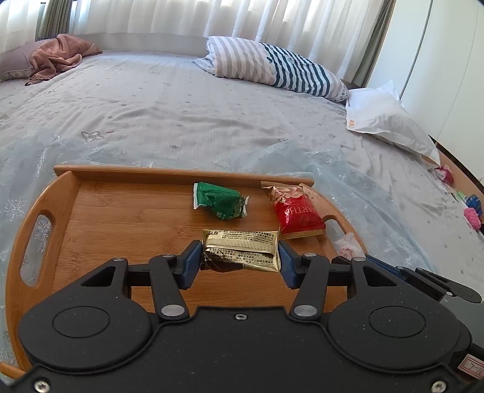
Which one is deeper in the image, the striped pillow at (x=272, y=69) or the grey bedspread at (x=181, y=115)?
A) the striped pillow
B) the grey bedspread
A
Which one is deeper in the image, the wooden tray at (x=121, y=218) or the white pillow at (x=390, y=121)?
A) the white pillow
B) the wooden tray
A
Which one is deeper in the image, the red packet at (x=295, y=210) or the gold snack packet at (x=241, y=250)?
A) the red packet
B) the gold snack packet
A
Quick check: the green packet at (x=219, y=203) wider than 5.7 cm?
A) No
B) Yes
A
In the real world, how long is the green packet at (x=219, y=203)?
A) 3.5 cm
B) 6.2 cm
B
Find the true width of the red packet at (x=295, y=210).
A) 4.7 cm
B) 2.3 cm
A
